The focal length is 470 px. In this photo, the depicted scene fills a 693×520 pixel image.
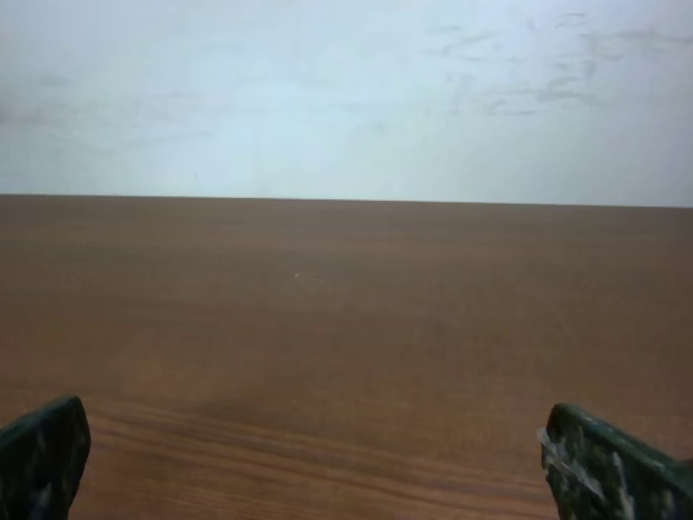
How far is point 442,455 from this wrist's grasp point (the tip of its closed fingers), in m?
0.22

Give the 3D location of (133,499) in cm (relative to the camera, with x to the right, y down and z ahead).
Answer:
(-12.5, 14.1, 26.7)

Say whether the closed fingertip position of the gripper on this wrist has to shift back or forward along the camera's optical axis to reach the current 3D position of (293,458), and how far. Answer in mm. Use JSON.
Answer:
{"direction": "forward", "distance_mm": 195}

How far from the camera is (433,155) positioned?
23.23 inches

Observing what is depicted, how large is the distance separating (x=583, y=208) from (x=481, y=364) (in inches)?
12.77

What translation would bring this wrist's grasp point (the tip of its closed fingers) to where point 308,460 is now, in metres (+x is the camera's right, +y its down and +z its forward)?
(-0.018, 0.089, 0.193)

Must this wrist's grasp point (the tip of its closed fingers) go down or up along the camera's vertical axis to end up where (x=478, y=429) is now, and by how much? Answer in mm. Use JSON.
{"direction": "down", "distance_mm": 74}

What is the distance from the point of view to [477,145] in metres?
0.57

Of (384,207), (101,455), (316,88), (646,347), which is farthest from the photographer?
(384,207)

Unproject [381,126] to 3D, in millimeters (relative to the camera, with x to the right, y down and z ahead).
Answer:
(43, -165, 583)

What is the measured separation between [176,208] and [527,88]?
0.47 metres

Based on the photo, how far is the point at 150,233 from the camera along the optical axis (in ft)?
1.90

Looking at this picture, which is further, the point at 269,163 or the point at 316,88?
the point at 269,163

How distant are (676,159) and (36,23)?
807 millimetres

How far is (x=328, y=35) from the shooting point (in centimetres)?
54.0

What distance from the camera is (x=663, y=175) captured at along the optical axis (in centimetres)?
55.8

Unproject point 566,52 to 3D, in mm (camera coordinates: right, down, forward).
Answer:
(235, -222, 512)

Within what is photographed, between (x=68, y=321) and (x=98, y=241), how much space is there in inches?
6.65

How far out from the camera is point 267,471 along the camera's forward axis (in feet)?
0.92

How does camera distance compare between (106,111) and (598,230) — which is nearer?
(598,230)

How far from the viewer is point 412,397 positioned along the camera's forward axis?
1.081 ft

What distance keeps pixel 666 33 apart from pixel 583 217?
199 mm

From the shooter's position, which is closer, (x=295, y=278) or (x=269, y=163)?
(x=295, y=278)

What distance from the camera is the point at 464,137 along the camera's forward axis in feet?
1.88

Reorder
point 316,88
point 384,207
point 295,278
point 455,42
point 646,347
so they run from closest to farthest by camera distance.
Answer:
point 646,347, point 295,278, point 455,42, point 316,88, point 384,207

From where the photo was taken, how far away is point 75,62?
0.61 meters

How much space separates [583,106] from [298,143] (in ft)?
1.11
